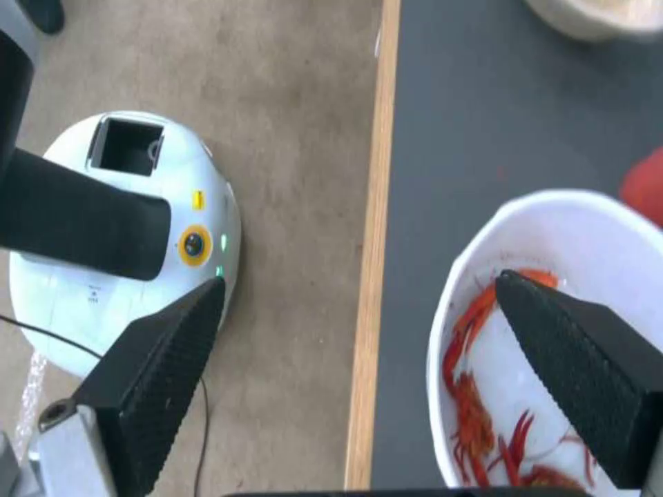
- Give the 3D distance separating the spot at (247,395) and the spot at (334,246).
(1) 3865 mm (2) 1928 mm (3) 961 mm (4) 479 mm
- 4
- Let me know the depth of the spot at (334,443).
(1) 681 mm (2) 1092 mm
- 2
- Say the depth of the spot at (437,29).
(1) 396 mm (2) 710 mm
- 1
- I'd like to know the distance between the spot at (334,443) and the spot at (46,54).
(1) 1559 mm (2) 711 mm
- 1
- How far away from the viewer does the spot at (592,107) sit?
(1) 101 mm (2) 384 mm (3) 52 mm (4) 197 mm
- 2
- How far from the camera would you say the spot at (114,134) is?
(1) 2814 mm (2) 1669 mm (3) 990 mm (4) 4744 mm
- 3
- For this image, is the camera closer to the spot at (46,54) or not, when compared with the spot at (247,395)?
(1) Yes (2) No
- 2
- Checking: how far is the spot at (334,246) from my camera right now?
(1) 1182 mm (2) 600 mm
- 1
